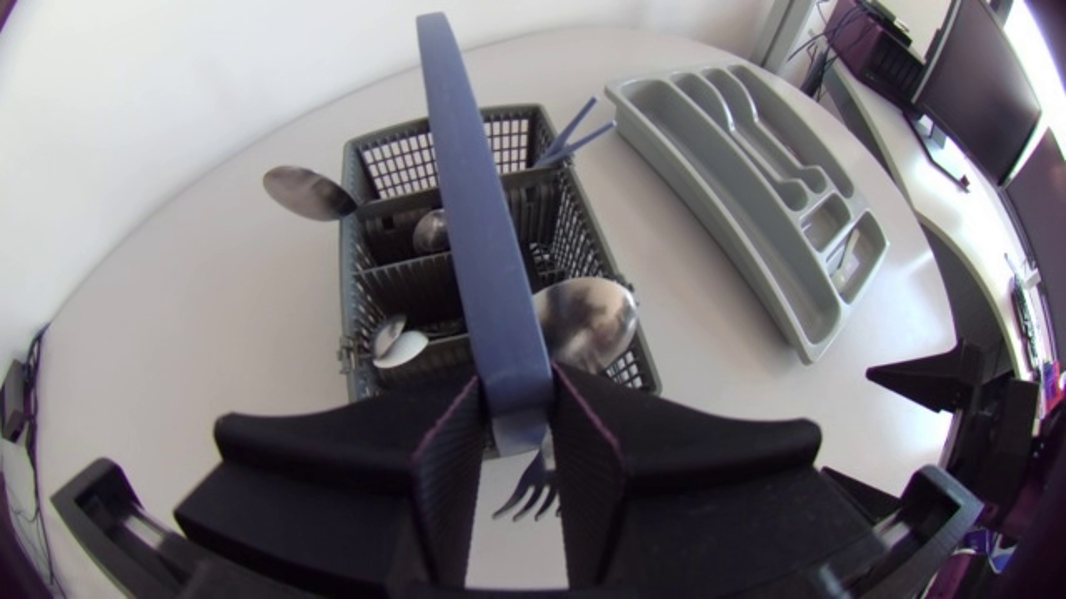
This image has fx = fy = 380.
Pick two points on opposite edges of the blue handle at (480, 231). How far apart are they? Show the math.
Actual size ~ 1.7 cm
Endpoints: (449, 239), (512, 223)
Apparent size = sqrt((512 - 449)**2 + (239 - 223)**2) = 65 px
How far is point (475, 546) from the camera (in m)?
0.224
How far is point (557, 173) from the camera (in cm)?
25.4
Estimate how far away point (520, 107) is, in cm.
26.3
